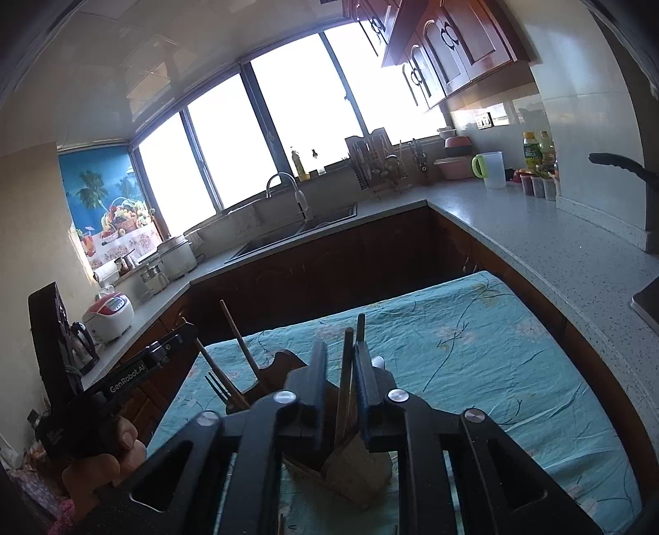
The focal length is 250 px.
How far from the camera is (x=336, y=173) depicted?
5.146 feet

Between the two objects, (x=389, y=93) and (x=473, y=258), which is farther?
(x=389, y=93)

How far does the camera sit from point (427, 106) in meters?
1.17

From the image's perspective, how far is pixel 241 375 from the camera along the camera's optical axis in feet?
1.64

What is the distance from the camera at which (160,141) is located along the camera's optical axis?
65.49 inches

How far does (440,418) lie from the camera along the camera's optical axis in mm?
68

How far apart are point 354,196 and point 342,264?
0.58 m

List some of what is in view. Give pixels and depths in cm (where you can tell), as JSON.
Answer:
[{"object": "holder", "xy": [346, 469], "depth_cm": 15.9}, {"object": "fork", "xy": [218, 389]}, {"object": "wooden stick", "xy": [344, 387]}]

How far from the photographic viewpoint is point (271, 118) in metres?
1.59

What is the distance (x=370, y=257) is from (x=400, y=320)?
792 millimetres

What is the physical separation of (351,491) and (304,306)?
1.25 metres

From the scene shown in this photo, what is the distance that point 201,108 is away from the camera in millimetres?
1556

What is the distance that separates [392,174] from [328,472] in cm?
151.0

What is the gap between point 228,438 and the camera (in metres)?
0.06

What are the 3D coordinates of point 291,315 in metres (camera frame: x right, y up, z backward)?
(-0.249, -0.187, -1.435)

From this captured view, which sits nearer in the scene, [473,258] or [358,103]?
[473,258]

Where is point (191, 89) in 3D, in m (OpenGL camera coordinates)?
(-1.222, 1.649, -1.428)
